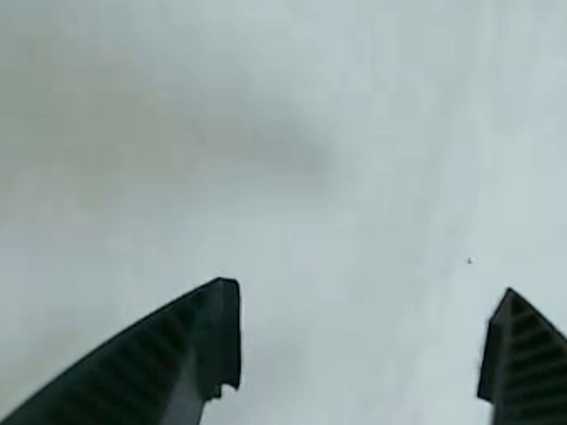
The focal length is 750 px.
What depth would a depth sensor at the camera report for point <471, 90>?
16.2 centimeters
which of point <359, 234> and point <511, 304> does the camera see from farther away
point <359, 234>
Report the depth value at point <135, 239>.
15.9 centimeters
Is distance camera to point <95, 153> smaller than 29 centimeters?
yep
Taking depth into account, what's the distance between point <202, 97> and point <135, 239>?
3.3 centimeters
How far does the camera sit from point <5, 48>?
15.0 centimeters
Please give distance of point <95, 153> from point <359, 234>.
5.9 centimeters
